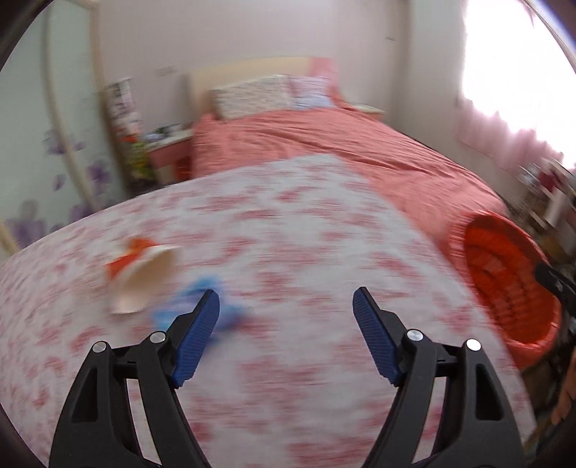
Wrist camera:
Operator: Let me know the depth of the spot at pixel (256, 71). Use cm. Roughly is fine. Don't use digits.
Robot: one hundred sixty-seven centimetres
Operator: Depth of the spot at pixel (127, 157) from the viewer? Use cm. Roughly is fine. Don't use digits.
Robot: one hundred sixty-nine centimetres
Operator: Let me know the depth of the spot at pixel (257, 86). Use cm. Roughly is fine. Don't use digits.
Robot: one hundred sixty-six centimetres
